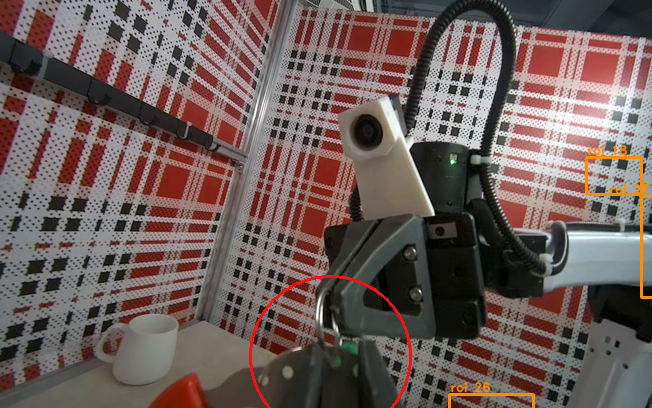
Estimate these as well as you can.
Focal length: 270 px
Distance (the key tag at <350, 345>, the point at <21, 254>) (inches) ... 23.3
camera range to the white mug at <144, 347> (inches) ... 19.5
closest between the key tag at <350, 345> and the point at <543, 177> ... key tag at <350, 345>
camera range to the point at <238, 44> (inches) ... 27.6
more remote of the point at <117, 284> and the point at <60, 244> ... point at <117, 284>
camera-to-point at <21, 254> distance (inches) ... 17.2
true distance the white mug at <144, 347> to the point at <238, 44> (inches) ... 26.2
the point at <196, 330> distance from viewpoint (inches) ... 28.3
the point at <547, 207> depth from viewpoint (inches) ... 23.7
